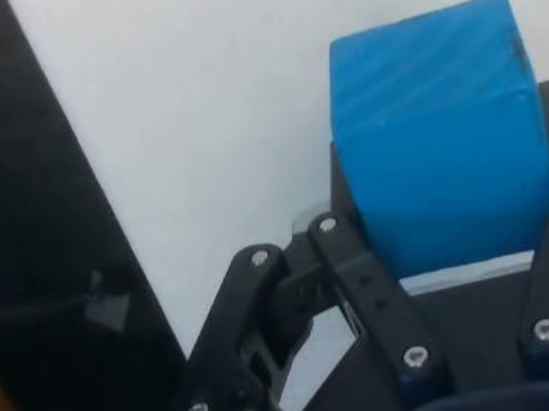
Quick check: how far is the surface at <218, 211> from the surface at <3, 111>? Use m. 1.118m
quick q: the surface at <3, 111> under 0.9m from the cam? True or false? False
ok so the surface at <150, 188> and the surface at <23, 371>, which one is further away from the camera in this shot The surface at <23, 371>
